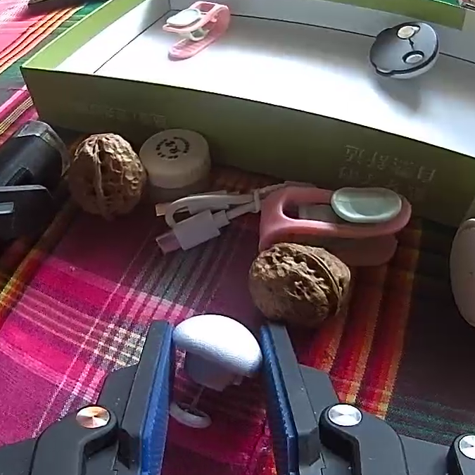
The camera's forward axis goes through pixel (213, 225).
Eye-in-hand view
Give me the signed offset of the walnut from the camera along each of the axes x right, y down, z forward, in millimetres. [24, 16, 115]
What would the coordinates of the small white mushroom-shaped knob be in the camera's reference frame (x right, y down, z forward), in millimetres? [1, 31, 107]
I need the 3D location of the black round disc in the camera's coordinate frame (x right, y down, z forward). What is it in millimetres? [102, -92, 201]
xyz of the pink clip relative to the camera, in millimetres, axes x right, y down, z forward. [-8, -118, 242]
